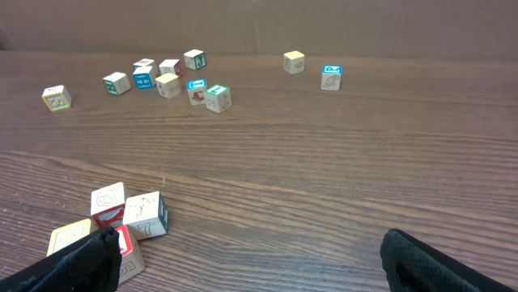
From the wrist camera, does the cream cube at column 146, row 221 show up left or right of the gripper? Left.
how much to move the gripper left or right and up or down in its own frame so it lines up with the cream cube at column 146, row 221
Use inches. Go 3.8 in left and 3.3 in down.
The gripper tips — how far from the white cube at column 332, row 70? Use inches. Distance is 15.0 in.
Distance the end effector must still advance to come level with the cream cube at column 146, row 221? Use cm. 10.8 cm more.
